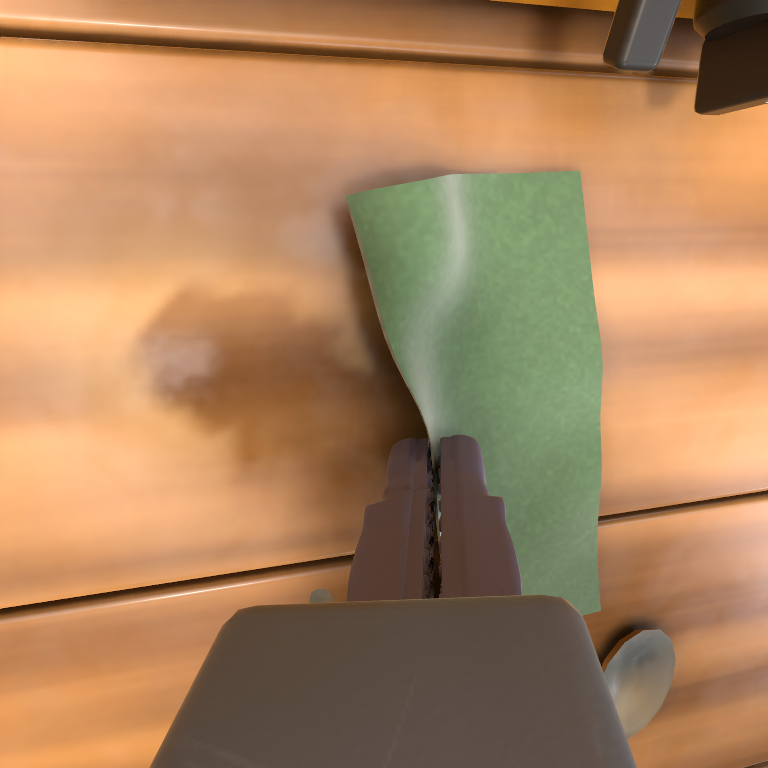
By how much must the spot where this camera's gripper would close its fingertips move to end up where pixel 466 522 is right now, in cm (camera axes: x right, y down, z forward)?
(0.1, 0.5, -5.0)

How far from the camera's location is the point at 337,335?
164mm

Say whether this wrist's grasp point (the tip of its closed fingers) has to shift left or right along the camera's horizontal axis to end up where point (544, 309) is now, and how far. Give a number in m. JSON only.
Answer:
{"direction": "right", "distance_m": 0.035}

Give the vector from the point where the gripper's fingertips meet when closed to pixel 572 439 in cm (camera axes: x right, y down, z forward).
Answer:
(4.9, -0.4, 2.4)

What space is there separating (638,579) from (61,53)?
0.25 meters

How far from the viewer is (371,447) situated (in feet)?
0.58

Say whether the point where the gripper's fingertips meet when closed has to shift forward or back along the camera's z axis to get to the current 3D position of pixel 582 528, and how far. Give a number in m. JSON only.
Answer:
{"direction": "forward", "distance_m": 0.035}

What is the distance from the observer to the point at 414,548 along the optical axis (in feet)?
0.36

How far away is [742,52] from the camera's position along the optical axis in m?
0.13

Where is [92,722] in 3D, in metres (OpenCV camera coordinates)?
(-0.092, 0.107, 0.176)

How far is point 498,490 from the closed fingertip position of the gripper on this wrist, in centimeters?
3.2

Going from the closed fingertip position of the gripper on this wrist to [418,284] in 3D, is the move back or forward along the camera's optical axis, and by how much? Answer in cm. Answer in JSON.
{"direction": "back", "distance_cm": 2.3}

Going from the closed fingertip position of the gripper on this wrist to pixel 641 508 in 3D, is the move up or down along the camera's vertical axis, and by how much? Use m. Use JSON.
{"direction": "down", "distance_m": 0.024}

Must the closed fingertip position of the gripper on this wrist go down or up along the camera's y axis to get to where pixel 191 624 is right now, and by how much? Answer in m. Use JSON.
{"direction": "down", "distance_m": 0.053}

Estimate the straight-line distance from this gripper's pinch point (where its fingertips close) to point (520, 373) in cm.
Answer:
3.9

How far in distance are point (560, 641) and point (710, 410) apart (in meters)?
0.20

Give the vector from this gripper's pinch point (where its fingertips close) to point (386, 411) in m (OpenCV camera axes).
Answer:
(-0.015, -0.015, 0.007)

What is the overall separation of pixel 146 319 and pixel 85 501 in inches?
2.18

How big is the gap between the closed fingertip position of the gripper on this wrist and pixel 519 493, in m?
0.04

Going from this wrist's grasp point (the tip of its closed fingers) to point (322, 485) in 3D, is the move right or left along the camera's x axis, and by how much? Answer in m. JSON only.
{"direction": "left", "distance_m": 0.035}
